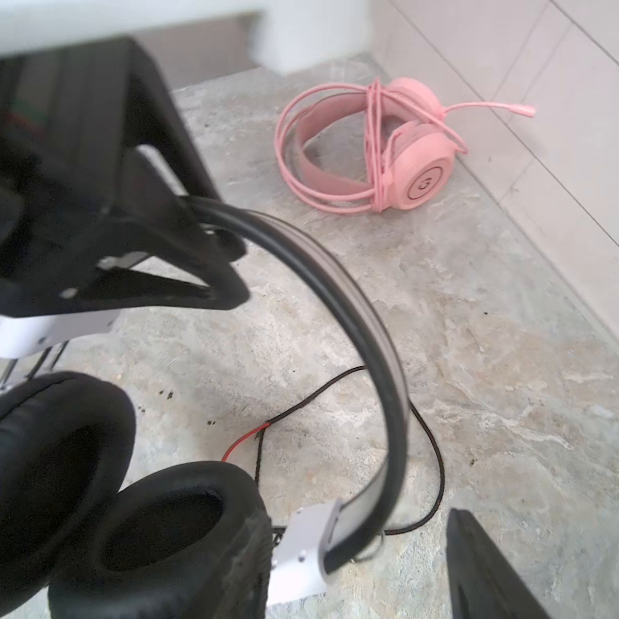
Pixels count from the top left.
- A helper must lay a rope straight from the camera to one object. Which requires the shortest rope, the white-and-black ear cup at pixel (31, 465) or the pink headphones?
= the white-and-black ear cup
- If y counts upward from the bottom of the image, does min(y of the pink headphones, y of the white-and-black ear cup) equal the y of the pink headphones?
= no
- Splitting the image down the middle, would the right piece hold less or more of the pink headphones than the left piece?
= more
- In which direction, right or left, would the pink headphones travel across the frame if it were taken away from the middle?
= right
- If this photo were rotated 360 degrees, which side would the white-and-black ear cup be on, right or left?
= left
- With one ping from a sonar on the camera, would it pick up the echo off the pink headphones after the one off the white-and-black ear cup?
= yes
